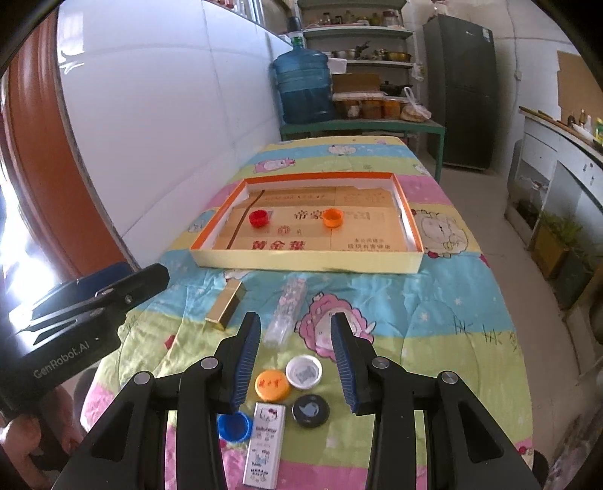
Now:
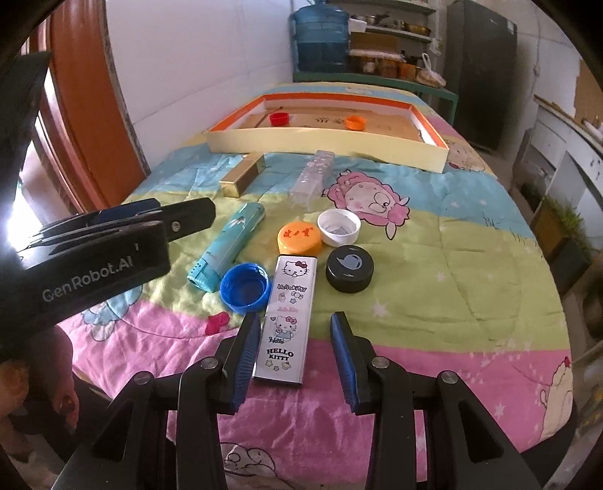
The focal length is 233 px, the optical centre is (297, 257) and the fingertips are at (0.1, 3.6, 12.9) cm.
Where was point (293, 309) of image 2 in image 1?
[267, 445]
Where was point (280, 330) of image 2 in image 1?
[259, 458]
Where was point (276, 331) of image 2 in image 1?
[256, 458]
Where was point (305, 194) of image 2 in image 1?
[276, 341]
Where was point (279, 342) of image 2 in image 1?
[258, 465]
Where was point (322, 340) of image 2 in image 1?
[289, 462]
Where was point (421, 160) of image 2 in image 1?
[394, 268]
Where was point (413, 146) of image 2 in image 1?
[385, 256]
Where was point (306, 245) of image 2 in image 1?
[276, 394]
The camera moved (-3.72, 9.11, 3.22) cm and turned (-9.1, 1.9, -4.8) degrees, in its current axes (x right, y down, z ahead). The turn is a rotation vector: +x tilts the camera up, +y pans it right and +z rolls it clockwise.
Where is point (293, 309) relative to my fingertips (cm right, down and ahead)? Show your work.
In image 1: (267, 445)
Lens distortion: too large to triangulate
Depth ~ 12.3 cm
Right of the camera = (x - centre x) * depth / focal length = (293 - 297) * 12.3 / 233 = -0.2 cm
Down from the camera = (y - centre y) * depth / focal length = (309 - 257) * 12.3 / 233 = 2.7 cm
From the fingertips = (right, down, depth) - fingertips = (-0.2, 2.7, 12.3) - (0.1, 3.6, 12.9) = (-0.3, -0.9, -0.6) cm
Between the fingers? yes
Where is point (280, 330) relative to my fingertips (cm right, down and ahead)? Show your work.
In image 1: (259, 458)
Lens distortion: too large to triangulate
Depth ~ 11.6 cm
Right of the camera = (x - centre x) * depth / focal length = (280 - 297) * 11.6 / 233 = -0.8 cm
Down from the camera = (y - centre y) * depth / focal length = (330 - 257) * 11.6 / 233 = 3.6 cm
From the fingertips = (right, down, depth) - fingertips = (-0.8, 3.6, 11.6) - (0.1, 3.6, 12.9) = (-0.9, 0.0, -1.3) cm
Between the fingers? yes
